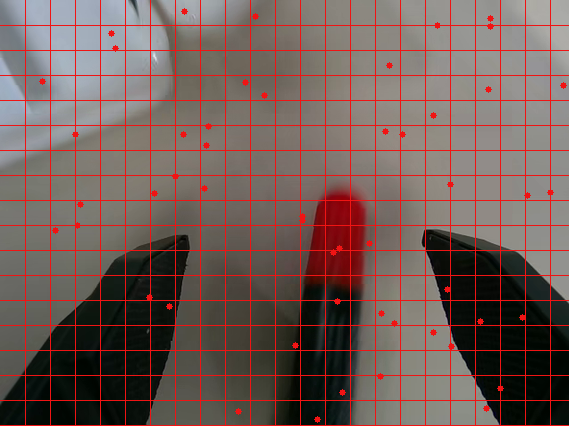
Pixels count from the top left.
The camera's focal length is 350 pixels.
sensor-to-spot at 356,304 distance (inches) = 4.0
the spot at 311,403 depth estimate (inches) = 3.6
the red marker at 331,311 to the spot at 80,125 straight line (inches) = 3.8
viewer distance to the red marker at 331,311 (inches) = 3.9
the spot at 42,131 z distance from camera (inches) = 4.1
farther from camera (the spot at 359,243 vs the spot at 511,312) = spot at 359,243
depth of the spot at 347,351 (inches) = 3.8
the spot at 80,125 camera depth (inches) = 4.3
